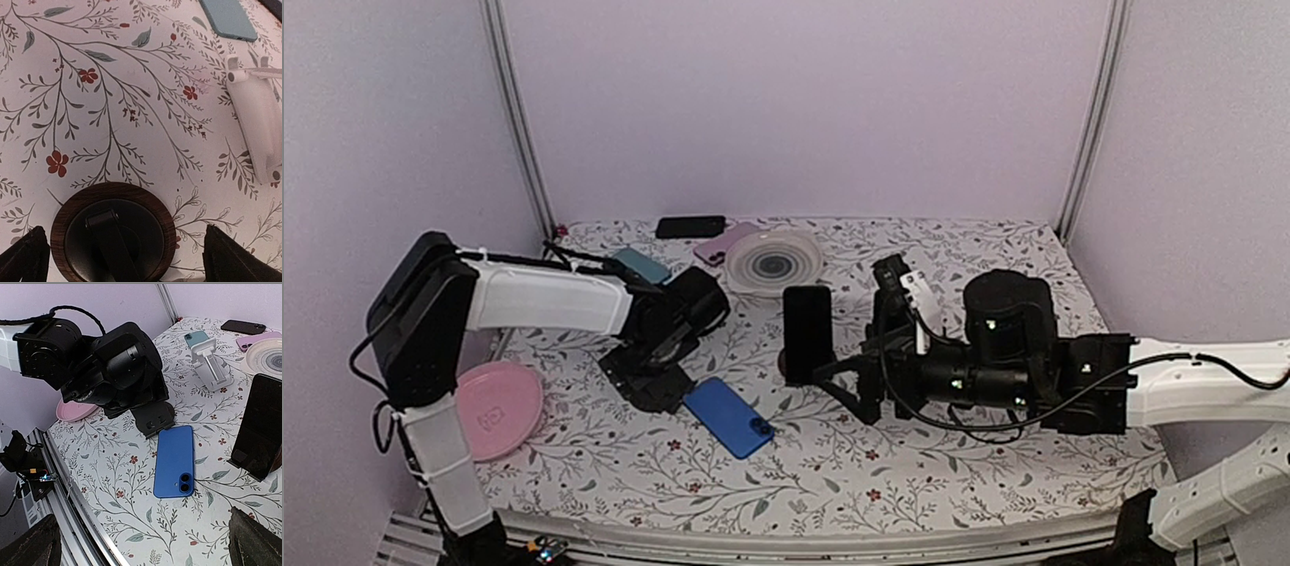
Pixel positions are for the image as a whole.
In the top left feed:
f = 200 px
1. How far back from the surface at <63, 159> is the surface at <252, 82> along the optical axis (inches)? Digits only.
1.5
2. How far back from the surface at <94, 133> is the white folding stand @ <268, 124> along the optical axis (inches)? Digits only.
1.3
3. How far back from the surface at <46, 142> is the surface at <269, 25> along the optical axis (inches)? Digits only.
3.7
4. How far back from the surface at <34, 109> is the teal phone @ <227, 18> along the optical axis (inches)? Digits only.
2.4
5. Quick one: depth of the surface at <15, 69> (inches)? Digits only.
5.7
